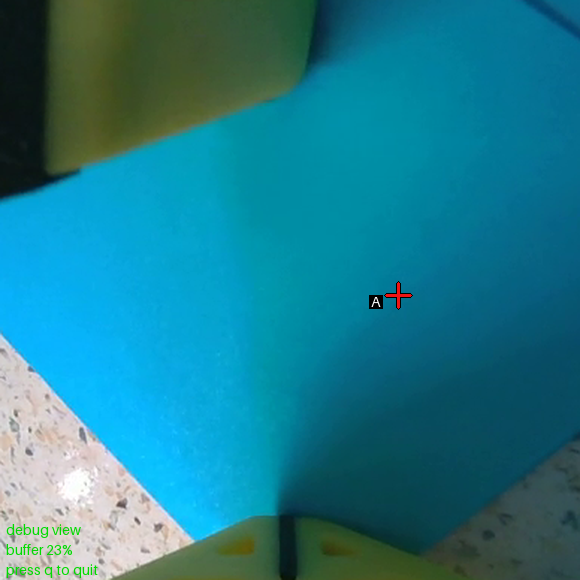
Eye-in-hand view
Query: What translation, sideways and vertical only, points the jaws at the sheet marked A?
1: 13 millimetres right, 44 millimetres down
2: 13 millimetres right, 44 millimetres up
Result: 2
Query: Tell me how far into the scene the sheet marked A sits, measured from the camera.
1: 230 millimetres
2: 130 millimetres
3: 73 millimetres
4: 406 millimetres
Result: 3
